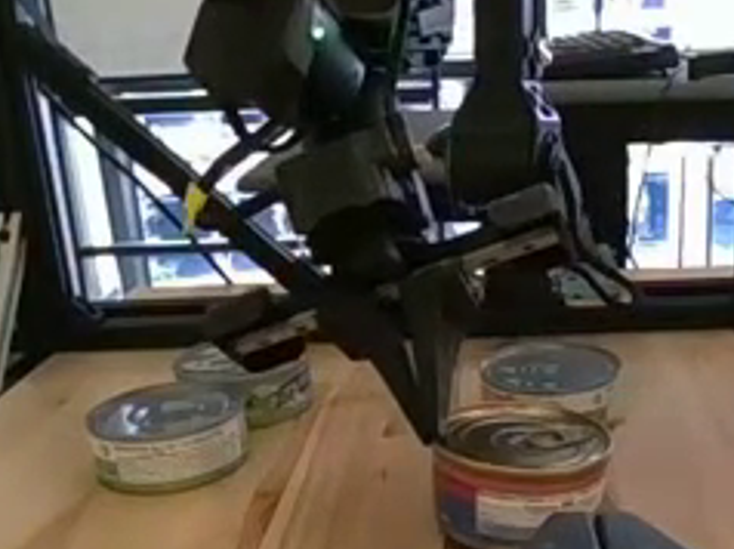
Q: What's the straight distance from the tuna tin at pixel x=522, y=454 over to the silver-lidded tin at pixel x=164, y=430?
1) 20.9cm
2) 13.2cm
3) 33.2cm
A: 1
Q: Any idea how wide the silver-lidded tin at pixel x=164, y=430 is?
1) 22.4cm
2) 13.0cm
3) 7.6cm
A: 3
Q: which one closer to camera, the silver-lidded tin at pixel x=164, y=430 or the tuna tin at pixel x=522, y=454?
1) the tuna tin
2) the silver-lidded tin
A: 1
